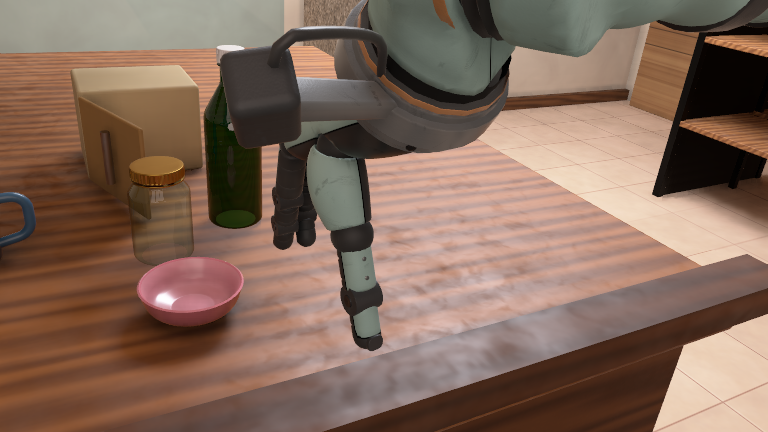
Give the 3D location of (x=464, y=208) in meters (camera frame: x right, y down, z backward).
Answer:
(0.116, -0.011, -0.894)

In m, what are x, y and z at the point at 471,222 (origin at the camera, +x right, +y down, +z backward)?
(0.120, 0.009, -0.854)

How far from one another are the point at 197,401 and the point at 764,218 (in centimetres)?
360.0

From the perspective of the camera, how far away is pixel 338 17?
3.395 metres

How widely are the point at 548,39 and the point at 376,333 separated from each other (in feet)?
0.525

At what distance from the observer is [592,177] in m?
3.705

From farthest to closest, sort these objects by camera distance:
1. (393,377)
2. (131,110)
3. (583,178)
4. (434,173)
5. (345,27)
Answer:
(583,178) → (434,173) → (131,110) → (393,377) → (345,27)

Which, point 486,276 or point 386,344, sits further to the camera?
point 486,276

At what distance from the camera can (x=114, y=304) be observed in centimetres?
62.5

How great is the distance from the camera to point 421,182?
96.7 cm

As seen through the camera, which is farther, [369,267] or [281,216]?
[281,216]

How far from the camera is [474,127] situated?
0.218m

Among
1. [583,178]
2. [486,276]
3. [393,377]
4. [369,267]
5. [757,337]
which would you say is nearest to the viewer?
[369,267]

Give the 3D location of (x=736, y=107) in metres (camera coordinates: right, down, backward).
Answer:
(1.988, -0.612, -3.505)

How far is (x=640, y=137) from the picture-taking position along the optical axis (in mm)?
4496

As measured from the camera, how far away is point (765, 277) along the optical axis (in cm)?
69.6

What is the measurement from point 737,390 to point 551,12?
230.4 centimetres

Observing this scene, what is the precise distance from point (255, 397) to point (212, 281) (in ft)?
0.695

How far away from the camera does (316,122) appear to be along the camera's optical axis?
0.857 ft

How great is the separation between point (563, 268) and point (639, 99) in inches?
194.41

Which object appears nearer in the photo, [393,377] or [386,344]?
[393,377]

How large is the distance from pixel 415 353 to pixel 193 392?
0.190 meters

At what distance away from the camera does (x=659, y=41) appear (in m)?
4.944
